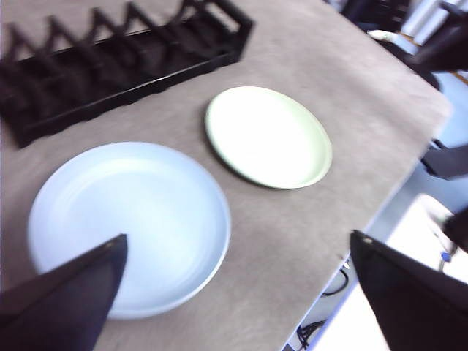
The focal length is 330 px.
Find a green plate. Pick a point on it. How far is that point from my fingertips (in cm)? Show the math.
Where the fingertips would meet: pixel (239, 242), depth ≈ 13.3 cm
Green plate: pixel (262, 131), depth ≈ 53.1 cm
Forward = object depth - fingertip depth = 53.1 - 13.3 = 39.8 cm
Right of the fingertips ≈ 3.6 cm
Down from the fingertips ≈ -9.7 cm
Total distance = √(forward² + right² + down²) = √(39.8² + 3.6² + (-9.7)²) = 41.1 cm
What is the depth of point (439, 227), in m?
0.54
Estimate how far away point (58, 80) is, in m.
0.37
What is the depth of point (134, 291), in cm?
33.0
